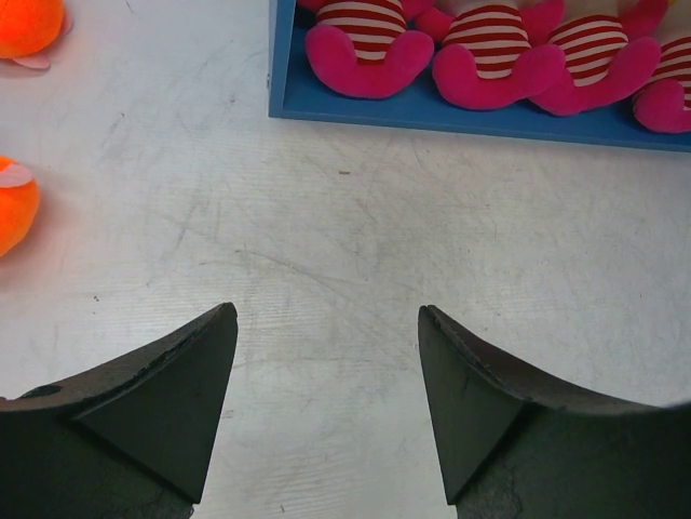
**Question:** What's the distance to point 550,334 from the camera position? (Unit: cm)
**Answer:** 39.9 cm

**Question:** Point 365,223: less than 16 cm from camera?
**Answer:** No

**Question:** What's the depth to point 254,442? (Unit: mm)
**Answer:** 324 mm

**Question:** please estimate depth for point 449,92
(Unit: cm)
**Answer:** 39.2 cm

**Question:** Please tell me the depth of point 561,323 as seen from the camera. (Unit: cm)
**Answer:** 40.5 cm

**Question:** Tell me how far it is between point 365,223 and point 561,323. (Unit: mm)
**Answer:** 213 mm

